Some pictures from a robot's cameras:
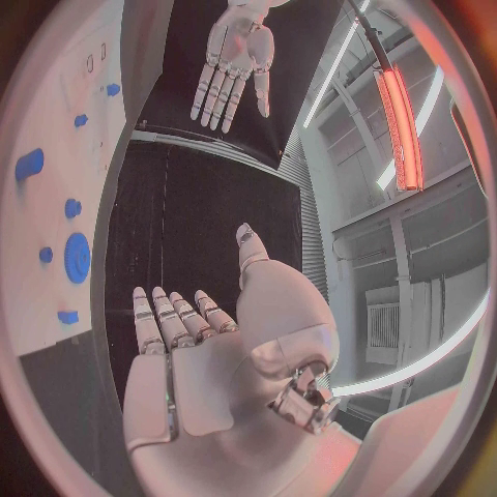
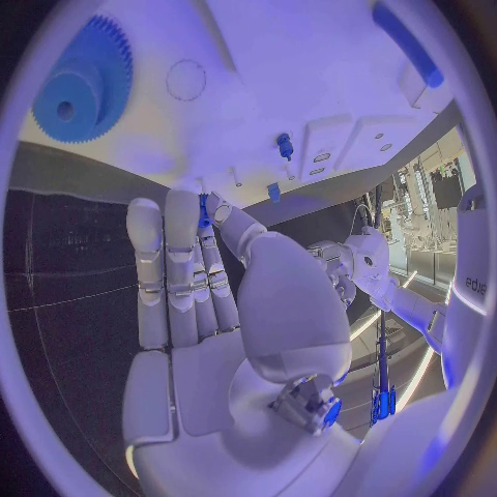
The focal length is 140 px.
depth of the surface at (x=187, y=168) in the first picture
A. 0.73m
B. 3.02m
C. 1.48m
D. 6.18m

A

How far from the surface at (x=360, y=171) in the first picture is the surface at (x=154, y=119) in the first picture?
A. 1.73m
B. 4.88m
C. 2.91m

C

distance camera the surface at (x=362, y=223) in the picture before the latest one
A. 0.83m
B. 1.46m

B

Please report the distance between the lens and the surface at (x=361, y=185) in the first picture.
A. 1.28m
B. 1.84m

B

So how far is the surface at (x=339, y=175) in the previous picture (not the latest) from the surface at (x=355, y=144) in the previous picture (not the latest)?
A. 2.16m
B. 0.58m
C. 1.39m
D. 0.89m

B

